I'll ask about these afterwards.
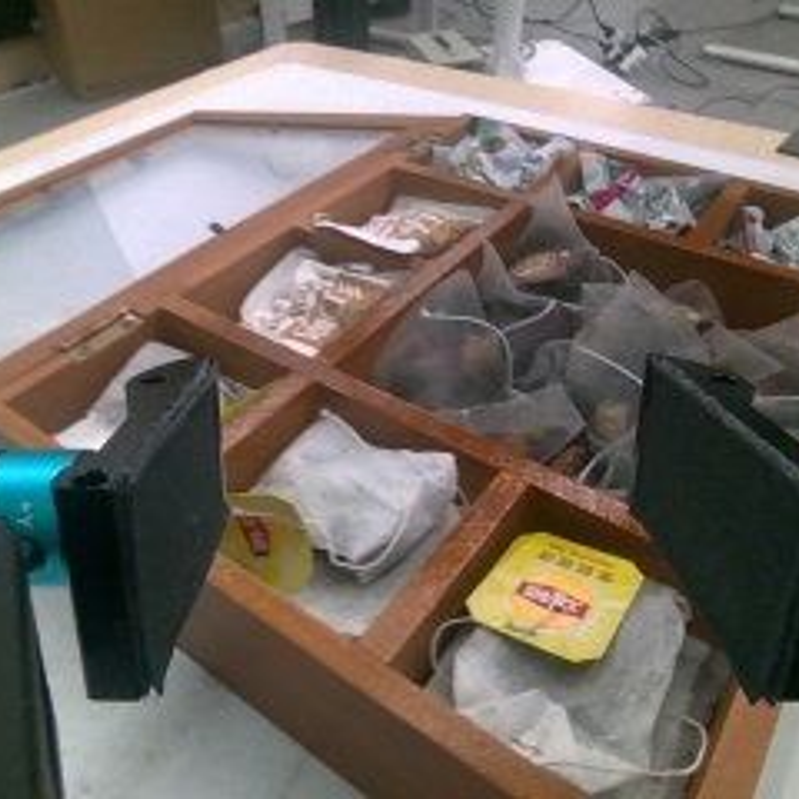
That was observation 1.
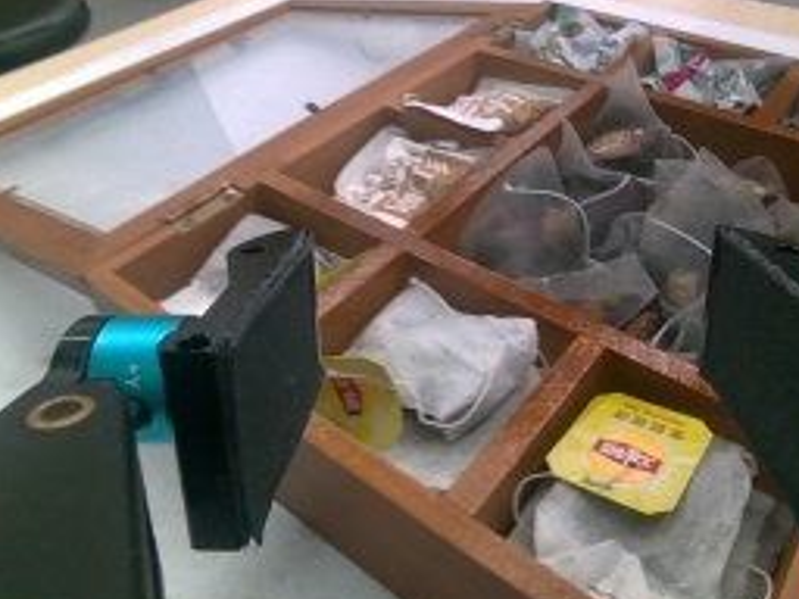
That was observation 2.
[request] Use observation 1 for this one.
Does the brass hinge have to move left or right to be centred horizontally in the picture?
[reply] right
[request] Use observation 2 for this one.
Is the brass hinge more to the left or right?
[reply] left
